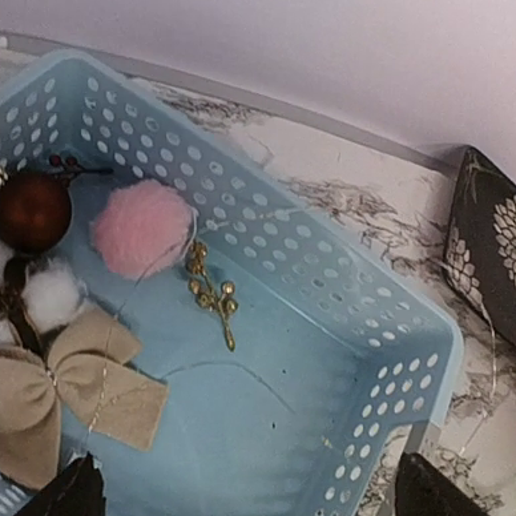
To place a caption next to the burlap bow at (20, 390) outside the gap between the burlap bow at (20, 390) and the gripper, should it sit to the left or right of the burlap bow at (20, 390)?

left

If you swept your gaze across the photo from one side edge to the other, which edge, left or right, should you start from to reach the burlap bow at (20, 390) as late as possible?

right

In a swap of the pink pompom at (142, 228) and the dark red bauble at (32, 208), is the pink pompom at (142, 228)'s trip across the image toward the right or left?

left

If the dark red bauble at (32, 208) switched sides relative to the gripper, would it end up on the camera's right?

yes

